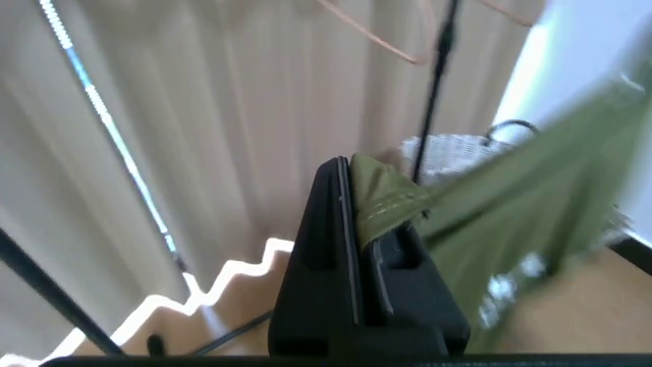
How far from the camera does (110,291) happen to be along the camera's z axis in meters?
0.895

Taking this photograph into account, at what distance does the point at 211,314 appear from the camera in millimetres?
1026

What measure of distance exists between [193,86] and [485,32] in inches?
36.83

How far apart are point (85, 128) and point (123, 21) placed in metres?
0.214

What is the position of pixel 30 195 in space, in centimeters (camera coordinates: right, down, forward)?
(-58.1, 2.9, 65.5)

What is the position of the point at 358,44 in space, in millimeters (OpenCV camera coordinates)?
(89, -342, 828)

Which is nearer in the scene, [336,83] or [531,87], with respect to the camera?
[336,83]

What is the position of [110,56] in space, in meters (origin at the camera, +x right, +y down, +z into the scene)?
(-0.373, -0.219, 0.581)

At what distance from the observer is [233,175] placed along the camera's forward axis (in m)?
0.858

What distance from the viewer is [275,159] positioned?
914mm

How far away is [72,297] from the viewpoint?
82.3 centimetres

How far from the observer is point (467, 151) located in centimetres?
96.2

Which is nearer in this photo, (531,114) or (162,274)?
(162,274)

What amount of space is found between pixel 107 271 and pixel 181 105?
50.7 cm

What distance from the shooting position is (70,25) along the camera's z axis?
52.3 centimetres

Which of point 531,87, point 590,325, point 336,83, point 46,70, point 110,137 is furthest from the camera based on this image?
point 531,87

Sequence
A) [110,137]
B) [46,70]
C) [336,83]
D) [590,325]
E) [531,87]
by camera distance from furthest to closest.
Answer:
[531,87] > [590,325] > [336,83] > [110,137] > [46,70]

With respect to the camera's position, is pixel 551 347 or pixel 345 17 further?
pixel 551 347

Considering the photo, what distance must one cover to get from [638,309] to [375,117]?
1062 millimetres

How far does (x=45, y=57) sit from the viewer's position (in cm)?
53.8

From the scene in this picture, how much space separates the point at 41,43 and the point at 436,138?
0.888 m

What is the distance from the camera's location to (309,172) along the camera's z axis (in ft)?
3.302

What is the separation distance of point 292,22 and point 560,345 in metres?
1.165
